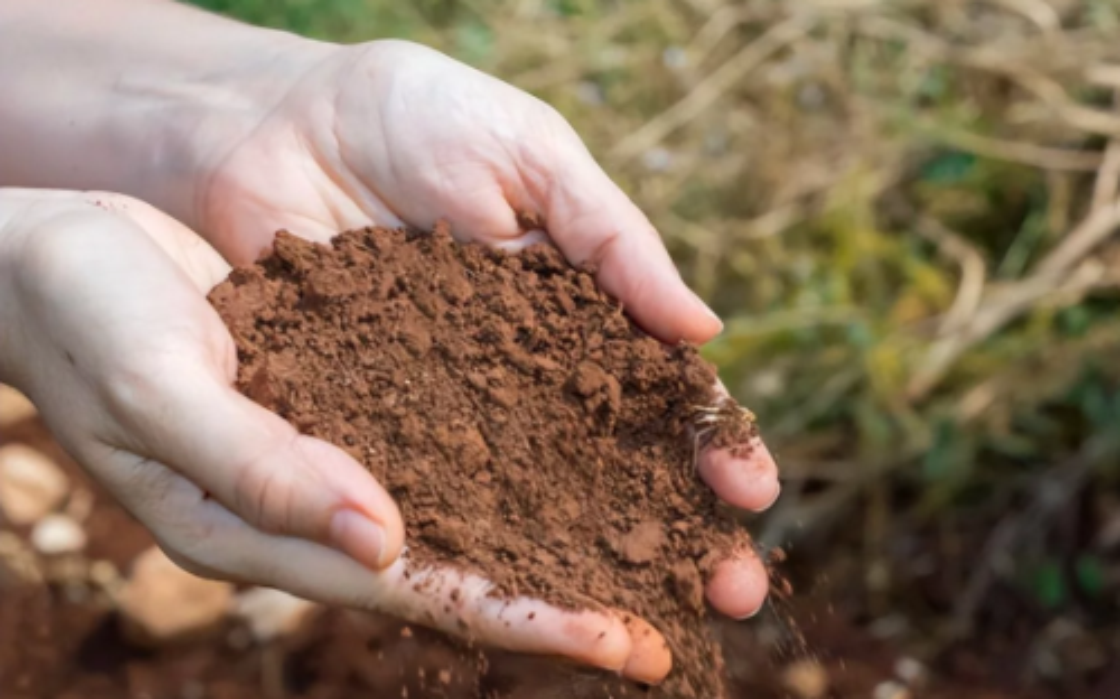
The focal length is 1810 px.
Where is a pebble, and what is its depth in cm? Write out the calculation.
Position in the image: (171, 601)
Edges: (119, 592), (227, 610)
Size in the image = √((227 − 119)² + (610 − 592)²) = 109 px
Real size ≈ 3.5 cm
Depth = focal length × real size ÷ size in the image = 1810 × 3.5 ÷ 109 = 58.1 cm
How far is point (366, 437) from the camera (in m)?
0.466
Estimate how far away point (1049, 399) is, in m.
0.648
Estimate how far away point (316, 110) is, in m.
0.543
